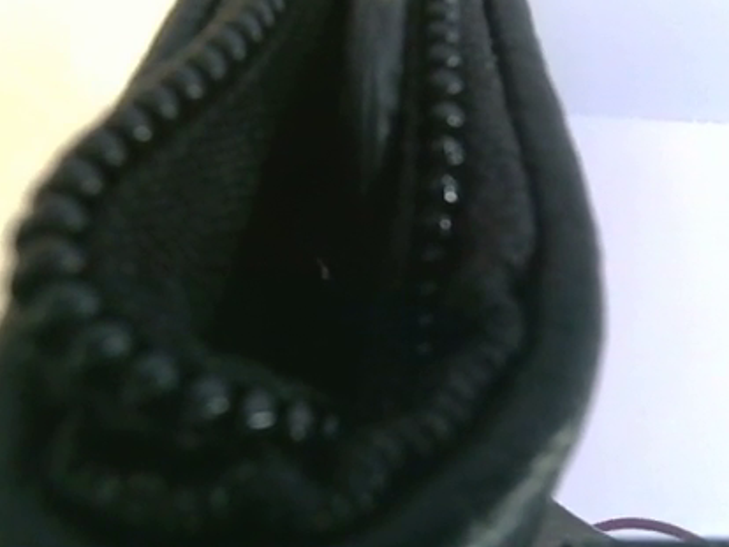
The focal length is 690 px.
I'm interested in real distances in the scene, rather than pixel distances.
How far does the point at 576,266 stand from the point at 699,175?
871mm

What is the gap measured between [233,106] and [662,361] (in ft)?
2.666

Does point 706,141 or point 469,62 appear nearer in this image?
point 469,62

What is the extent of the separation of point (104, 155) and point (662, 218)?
34.15 inches

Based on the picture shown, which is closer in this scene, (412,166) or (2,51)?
(412,166)

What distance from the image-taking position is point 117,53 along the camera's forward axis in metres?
0.508

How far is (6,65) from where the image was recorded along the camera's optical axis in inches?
17.35

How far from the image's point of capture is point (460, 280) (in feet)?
0.216

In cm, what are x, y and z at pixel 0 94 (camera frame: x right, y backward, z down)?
(-22.5, -44.2, -11.1)

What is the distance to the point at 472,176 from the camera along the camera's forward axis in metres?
0.069

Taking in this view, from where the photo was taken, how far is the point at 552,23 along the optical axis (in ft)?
2.462

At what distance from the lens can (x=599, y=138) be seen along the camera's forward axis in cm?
89.8

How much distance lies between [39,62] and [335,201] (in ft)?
1.466

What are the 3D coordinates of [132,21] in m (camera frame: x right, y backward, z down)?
(-0.168, -0.513, -0.183)

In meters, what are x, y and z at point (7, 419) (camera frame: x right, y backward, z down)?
(-0.028, -0.056, 0.012)

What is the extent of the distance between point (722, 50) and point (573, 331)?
78.1 centimetres

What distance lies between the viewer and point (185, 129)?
0.071m

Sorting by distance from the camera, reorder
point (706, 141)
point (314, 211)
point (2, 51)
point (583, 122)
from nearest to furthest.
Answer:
point (314, 211), point (2, 51), point (706, 141), point (583, 122)

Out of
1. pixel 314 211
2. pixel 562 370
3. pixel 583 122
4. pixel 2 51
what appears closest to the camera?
pixel 562 370

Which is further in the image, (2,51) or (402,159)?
(2,51)

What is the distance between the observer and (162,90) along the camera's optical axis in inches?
2.71

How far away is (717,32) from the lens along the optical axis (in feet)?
2.238

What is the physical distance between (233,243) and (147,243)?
0.012 metres
